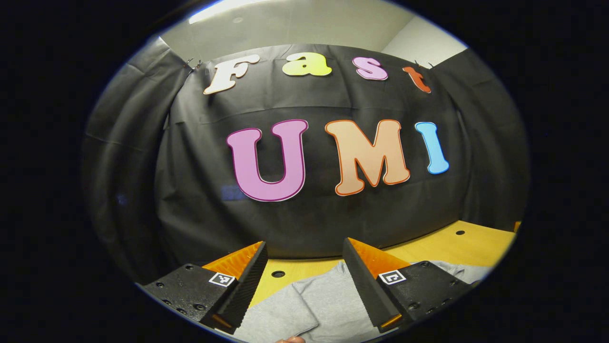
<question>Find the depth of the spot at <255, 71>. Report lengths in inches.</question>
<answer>23.1 in.</answer>
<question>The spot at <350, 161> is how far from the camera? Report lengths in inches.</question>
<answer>21.6 in.</answer>
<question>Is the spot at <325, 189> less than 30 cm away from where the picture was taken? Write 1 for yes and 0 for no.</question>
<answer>0</answer>
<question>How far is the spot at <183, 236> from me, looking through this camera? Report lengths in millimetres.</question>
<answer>477 mm.</answer>
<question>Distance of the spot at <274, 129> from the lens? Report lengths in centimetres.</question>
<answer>55.1 cm.</answer>
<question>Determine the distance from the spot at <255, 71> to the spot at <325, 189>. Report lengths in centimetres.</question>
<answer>73.8 cm.</answer>
